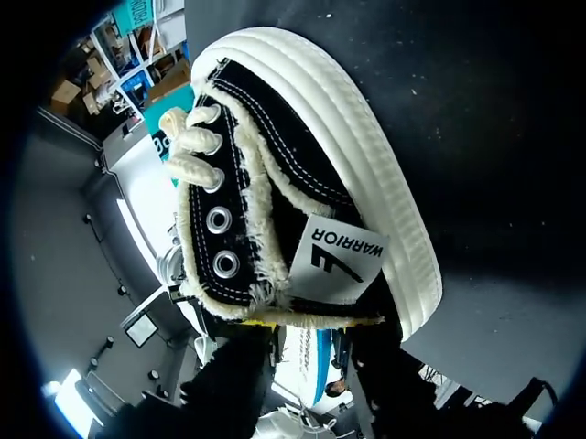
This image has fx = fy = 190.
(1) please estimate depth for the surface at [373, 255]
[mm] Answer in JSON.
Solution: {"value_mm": 75}
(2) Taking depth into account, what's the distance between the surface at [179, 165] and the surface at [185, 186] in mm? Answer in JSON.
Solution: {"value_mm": 10}
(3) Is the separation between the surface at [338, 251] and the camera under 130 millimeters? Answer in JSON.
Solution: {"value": true}
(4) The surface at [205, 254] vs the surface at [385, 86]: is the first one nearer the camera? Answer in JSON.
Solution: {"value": false}
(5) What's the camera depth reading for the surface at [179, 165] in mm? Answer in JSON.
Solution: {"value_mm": 71}
